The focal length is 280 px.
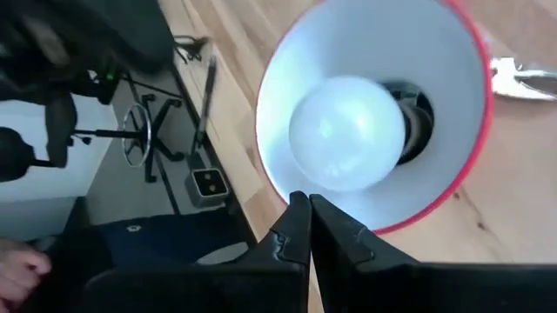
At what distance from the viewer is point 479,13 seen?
0.692 feet

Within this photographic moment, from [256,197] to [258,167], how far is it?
0.039 m

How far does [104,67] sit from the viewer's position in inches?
26.12

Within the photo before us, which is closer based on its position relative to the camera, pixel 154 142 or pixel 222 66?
pixel 222 66

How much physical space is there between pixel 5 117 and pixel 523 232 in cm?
281.3

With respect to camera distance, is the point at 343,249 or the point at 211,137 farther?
the point at 211,137

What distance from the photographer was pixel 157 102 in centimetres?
206.8

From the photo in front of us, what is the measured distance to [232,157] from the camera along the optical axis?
0.396 m

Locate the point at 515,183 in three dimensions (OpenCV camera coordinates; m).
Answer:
(0.162, 0.018, 0.197)

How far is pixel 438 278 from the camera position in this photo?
1.36 inches

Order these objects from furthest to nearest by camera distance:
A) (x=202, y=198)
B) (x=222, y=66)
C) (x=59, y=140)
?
(x=59, y=140), (x=222, y=66), (x=202, y=198)

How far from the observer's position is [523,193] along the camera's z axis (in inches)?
7.63

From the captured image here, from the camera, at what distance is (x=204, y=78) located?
441mm

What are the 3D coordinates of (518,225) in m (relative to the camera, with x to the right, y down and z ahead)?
(0.164, 0.047, 0.196)

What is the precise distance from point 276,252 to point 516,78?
8.48 inches

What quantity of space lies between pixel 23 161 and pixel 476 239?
197.5cm

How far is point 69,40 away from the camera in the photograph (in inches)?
6.10

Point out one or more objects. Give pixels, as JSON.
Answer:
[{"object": "dark socket", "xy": [417, 117]}, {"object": "lightbulb", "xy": [347, 133]}]
